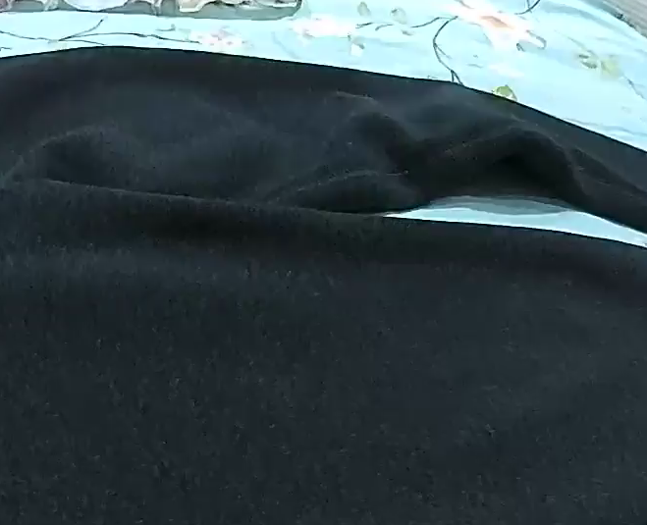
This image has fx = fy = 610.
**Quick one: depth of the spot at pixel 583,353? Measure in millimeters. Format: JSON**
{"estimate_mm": 207}

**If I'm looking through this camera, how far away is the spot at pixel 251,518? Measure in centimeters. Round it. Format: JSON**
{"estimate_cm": 14}

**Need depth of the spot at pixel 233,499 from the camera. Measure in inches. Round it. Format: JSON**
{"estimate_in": 5}

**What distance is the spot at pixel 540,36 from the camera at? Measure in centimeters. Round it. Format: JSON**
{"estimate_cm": 55}

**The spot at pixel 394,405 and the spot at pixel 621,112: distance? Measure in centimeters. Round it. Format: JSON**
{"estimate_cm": 42}

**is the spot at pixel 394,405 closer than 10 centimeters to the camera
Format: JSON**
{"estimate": false}

